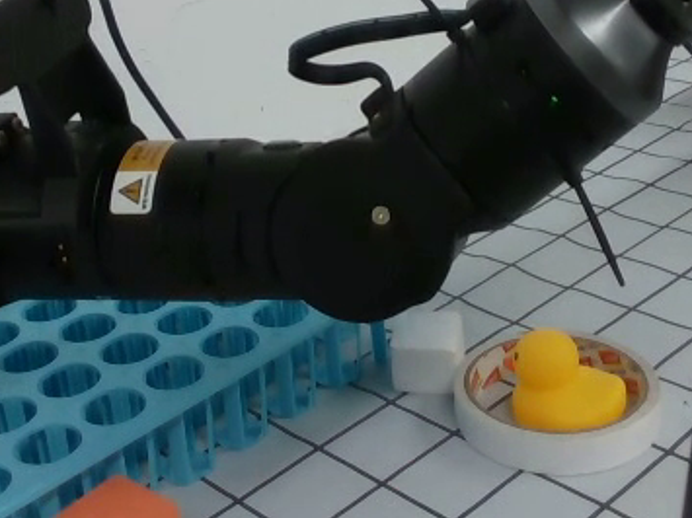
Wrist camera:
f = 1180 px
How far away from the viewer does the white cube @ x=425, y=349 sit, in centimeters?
56.7 cm

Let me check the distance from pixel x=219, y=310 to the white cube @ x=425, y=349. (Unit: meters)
0.100 m

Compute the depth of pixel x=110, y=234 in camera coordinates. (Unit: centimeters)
41.0 cm

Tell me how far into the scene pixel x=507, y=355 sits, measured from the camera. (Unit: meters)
0.570 m

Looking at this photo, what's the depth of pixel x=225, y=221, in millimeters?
400 mm

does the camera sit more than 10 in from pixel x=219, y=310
yes

